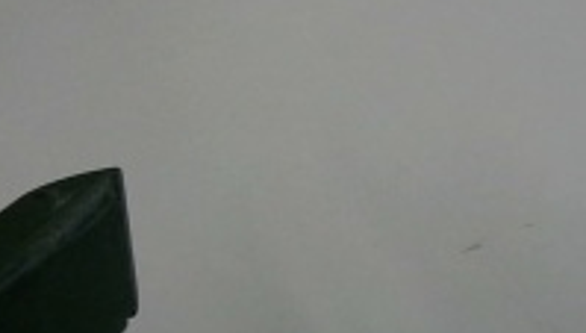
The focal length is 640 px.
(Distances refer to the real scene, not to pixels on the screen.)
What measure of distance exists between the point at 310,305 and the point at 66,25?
0.157 metres

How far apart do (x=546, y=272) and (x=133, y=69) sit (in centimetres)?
16.0

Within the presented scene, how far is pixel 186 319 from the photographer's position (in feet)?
0.584

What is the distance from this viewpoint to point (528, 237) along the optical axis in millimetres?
181

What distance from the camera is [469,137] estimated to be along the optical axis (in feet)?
0.676

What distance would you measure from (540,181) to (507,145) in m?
0.017

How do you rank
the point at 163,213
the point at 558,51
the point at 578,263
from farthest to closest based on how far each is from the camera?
the point at 558,51, the point at 163,213, the point at 578,263

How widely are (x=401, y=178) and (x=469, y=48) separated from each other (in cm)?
6.7

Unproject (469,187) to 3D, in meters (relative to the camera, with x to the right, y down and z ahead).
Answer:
(0.055, 0.006, 0.194)

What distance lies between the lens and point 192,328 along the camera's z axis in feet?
0.578

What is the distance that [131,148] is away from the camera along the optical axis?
0.218 m

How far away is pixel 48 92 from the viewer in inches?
9.41

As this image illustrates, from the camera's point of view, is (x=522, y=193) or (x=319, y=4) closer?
(x=522, y=193)

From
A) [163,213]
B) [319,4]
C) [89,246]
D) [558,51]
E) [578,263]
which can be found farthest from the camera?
[319,4]

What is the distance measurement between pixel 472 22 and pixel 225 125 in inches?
4.08

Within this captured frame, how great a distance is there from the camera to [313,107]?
0.221 metres

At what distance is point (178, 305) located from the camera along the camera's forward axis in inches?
7.12

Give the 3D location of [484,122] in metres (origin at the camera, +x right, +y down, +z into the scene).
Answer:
(0.065, -0.015, 0.210)

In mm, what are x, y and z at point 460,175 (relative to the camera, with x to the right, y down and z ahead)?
(53, 3, 197)

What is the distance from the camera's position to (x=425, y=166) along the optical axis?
0.201m

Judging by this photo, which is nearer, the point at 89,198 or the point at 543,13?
the point at 89,198

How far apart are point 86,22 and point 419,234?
15.9 cm
